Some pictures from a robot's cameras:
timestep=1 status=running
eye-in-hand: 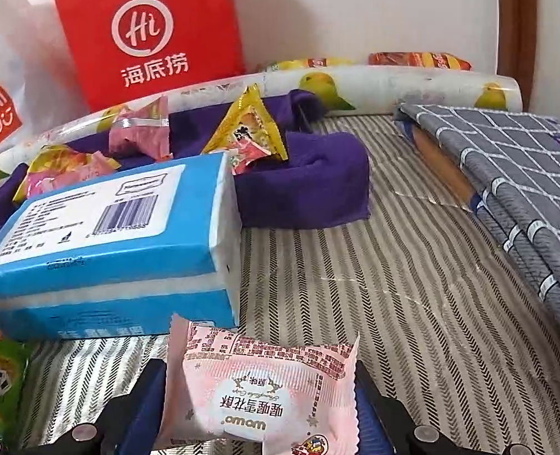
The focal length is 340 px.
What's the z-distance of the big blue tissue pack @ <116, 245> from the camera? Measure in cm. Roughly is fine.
13cm
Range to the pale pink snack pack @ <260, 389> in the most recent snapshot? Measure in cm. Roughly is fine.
9cm
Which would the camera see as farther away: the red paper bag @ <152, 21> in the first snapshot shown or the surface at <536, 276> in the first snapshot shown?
the red paper bag @ <152, 21> in the first snapshot shown
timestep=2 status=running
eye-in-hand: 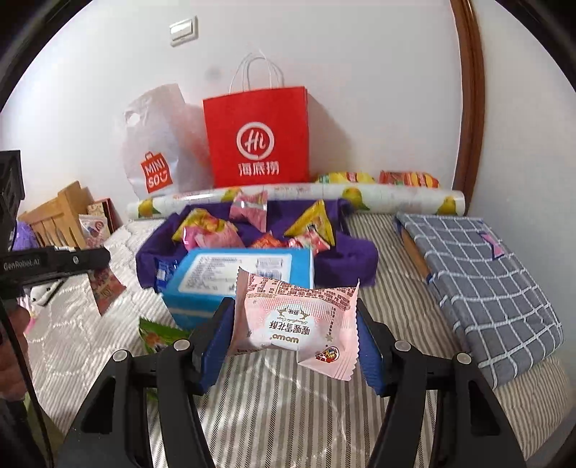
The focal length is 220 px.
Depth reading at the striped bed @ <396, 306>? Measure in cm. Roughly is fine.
24cm
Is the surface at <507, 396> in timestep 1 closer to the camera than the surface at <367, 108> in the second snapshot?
yep
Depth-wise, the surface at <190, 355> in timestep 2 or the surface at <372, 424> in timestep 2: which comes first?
the surface at <190, 355> in timestep 2
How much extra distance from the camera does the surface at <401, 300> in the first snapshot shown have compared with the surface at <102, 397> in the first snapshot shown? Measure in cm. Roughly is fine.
4cm
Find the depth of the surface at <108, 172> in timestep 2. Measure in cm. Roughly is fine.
60cm
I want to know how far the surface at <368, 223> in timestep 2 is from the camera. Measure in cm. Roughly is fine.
43cm
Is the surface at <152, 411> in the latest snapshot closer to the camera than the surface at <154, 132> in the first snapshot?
yep
